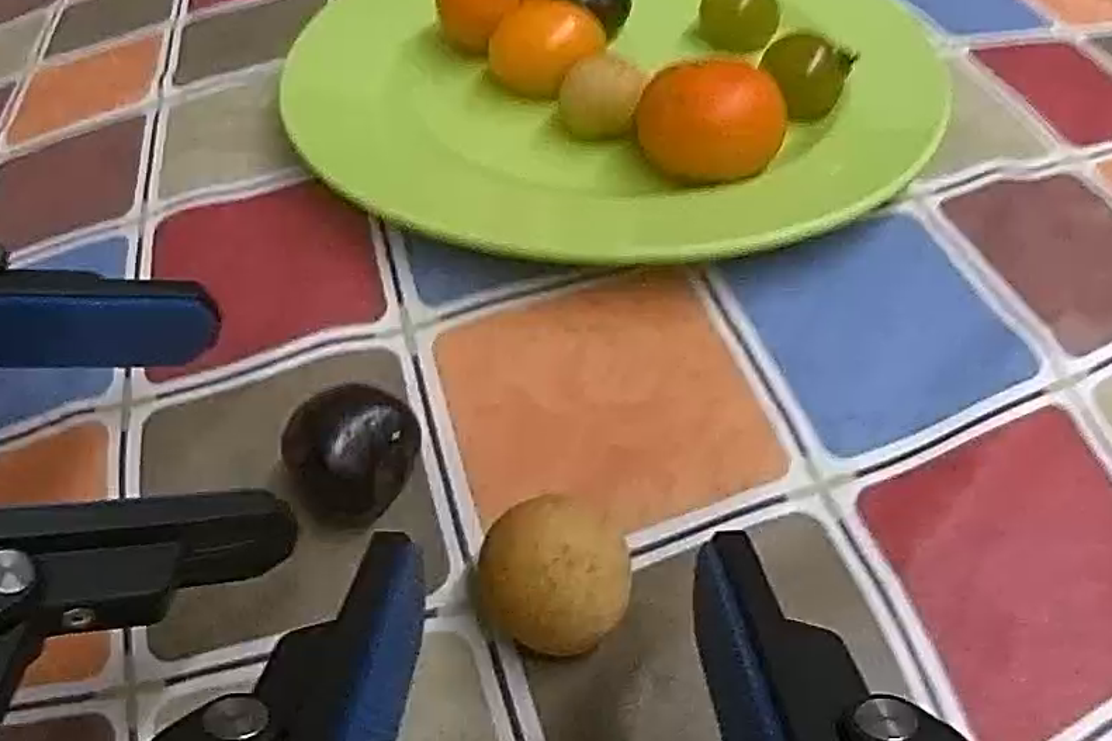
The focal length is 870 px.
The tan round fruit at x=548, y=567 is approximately 2.8 cm in width.
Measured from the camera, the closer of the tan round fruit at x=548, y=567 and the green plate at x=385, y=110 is the tan round fruit.
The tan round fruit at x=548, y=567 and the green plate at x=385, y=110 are 16.9 cm apart.
